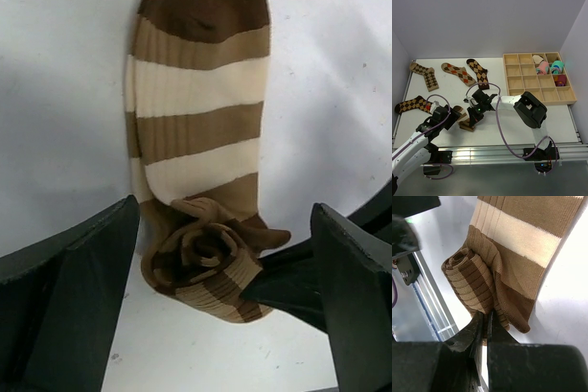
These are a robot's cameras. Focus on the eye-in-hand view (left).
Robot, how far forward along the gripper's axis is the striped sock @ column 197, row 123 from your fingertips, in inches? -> 2.3 inches
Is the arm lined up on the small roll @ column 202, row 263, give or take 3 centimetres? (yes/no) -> no
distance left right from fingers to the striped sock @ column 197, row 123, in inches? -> left by 0.6 inches
